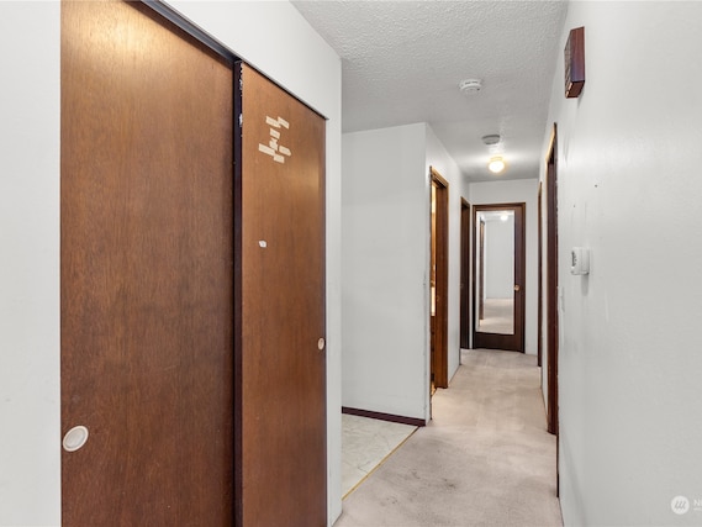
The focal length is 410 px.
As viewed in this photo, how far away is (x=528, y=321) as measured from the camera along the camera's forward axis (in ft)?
18.4

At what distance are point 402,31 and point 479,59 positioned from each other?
1.74ft

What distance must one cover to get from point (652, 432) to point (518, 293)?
5247 mm

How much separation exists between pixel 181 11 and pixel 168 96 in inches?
9.6

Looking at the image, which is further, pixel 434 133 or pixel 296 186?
pixel 434 133

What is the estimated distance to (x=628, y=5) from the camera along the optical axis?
85 centimetres

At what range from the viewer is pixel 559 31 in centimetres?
195

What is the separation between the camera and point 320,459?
6.50ft

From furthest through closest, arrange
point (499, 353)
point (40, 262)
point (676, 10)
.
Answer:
point (499, 353) > point (40, 262) > point (676, 10)

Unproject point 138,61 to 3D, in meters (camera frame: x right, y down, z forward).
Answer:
(-0.59, -0.56, 1.17)

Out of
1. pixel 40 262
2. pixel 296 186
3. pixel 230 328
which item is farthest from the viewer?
pixel 296 186

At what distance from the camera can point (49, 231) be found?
909 mm

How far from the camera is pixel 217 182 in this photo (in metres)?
1.45

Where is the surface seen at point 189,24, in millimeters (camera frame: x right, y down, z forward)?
(-491, -730, 1279)

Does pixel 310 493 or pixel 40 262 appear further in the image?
pixel 310 493

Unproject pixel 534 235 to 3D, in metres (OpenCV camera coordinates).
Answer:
(2.55, -0.39, 5.62)

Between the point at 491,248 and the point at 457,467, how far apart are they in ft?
13.0

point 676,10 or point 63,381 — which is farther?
point 63,381

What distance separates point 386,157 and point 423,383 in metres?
1.89

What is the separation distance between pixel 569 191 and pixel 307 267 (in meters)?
1.21

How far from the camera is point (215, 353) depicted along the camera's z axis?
4.75ft

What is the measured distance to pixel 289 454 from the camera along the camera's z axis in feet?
5.74

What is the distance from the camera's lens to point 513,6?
1.77m
